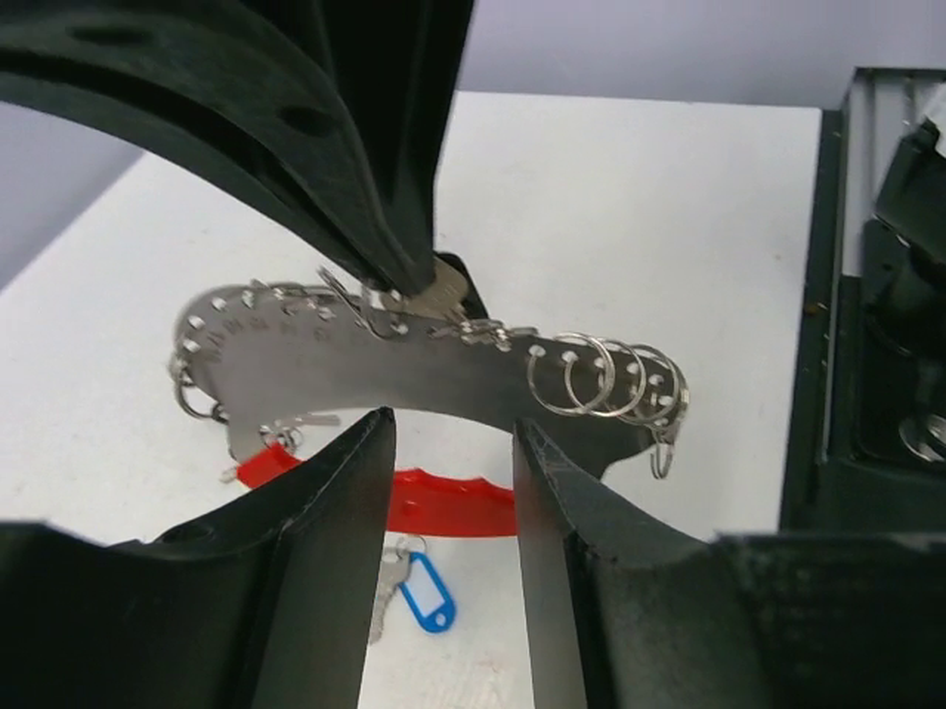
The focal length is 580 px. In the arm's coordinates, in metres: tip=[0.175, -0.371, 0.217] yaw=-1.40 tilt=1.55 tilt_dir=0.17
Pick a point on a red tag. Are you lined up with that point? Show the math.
Red tag: at (432, 505)
Where the gripper would land if lowered straight down: (450, 427)
Gap right in the picture ≈ -0.017 m
Gap up in the picture ≈ 0.005 m (measured in the arm's xy plane; from this camera angle, the point appears below the landing spot)
Picture right, in the arm's axes = (cos(yaw), sin(yaw)) = (cos(-1.40), sin(-1.40)) = (0.170, -0.985)
Picture up, in the arm's axes = (-sin(yaw), cos(yaw)) = (0.985, 0.170)
Move = gap right · picture right + gap up · picture up = -0.017 · (0.170, -0.985) + 0.005 · (0.985, 0.170) = (0.002, 0.018) m
Goal = tip + move = (0.175, -0.371) + (0.002, 0.018) = (0.177, -0.353) m
Distance to move = √(0.002² + 0.018²) = 0.018 m
Lined up (within 0.02 m)? 0.018 < 0.02, so yes
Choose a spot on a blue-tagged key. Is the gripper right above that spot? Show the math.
Blue-tagged key: at (432, 604)
Where the gripper would land if lowered straight down: (450, 427)
Gap right in the picture ≈ -0.050 m
Gap up in the picture ≈ 0.012 m (measured in the arm's xy plane; from this camera angle, the point appears below the landing spot)
Picture right, in the arm's axes = (cos(yaw), sin(yaw)) = (cos(-1.40), sin(-1.40)) = (0.170, -0.985)
Picture up, in the arm's axes = (-sin(yaw), cos(yaw)) = (0.985, 0.170)
Move = gap right · picture right + gap up · picture up = -0.050 · (0.170, -0.985) + 0.012 · (0.985, 0.170) = (0.003, 0.051) m
Goal = tip + move = (0.175, -0.371) + (0.003, 0.051) = (0.178, -0.320) m
Distance to move = √(0.003² + 0.051²) = 0.051 m
Lined up (within 0.02 m)? 0.051 ≥ 0.02, so no
